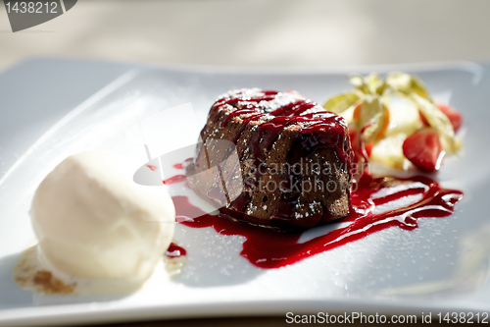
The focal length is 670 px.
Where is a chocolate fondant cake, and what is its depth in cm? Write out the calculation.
Pixel: (273, 159)
Edge pixels: (201, 139), (350, 181)
Apparent size = √((350 - 201)² + (181 - 139)²) = 155 px
Physical size ≈ 6.8 cm
Depth = focal length × physical size / apparent size = 670 × 6.8 / 155 = 29.4 cm
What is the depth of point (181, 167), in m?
0.337
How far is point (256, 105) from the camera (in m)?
0.311
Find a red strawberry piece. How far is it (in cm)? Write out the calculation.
Pixel: (424, 150)
Edge pixels: (413, 134), (438, 169)
Apparent size = √((438 - 413)² + (169 - 134)²) = 43 px
Physical size ≈ 2.3 cm
Depth = focal length × physical size / apparent size = 670 × 2.3 / 43 = 35.8 cm
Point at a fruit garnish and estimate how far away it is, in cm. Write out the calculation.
Pixel: (393, 118)
Edge pixels: (325, 102), (457, 130)
Apparent size = √((457 - 325)² + (130 - 102)²) = 135 px
Physical size ≈ 7.4 cm
Depth = focal length × physical size / apparent size = 670 × 7.4 / 135 = 36.7 cm
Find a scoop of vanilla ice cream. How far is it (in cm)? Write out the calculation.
Pixel: (101, 219)
Edge pixels: (35, 192), (168, 246)
Apparent size = √((168 - 35)² + (246 - 192)²) = 144 px
Physical size ≈ 5.4 cm
Depth = focal length × physical size / apparent size = 670 × 5.4 / 144 = 25.1 cm
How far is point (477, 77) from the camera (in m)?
0.410
